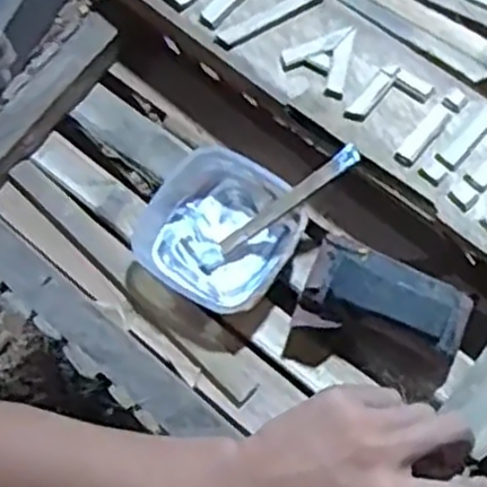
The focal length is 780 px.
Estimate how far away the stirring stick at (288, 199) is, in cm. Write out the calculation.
Edges: (223, 253), (357, 149)
Real size ≈ 10.7 cm
Size in pixels = √((357 - 223)² + (253 - 149)²) = 170 px
Depth = focal length · real size / size in pixels = 780 · 10.7 / 170 = 49.1 cm
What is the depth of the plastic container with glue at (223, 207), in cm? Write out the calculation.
Edges: (264, 167), (175, 291)
Real size ≈ 10.1 cm
Size in pixels = √((264 - 175)² + (291 - 167)²) = 153 px
Depth = focal length · real size / size in pixels = 780 · 10.1 / 153 = 51.5 cm
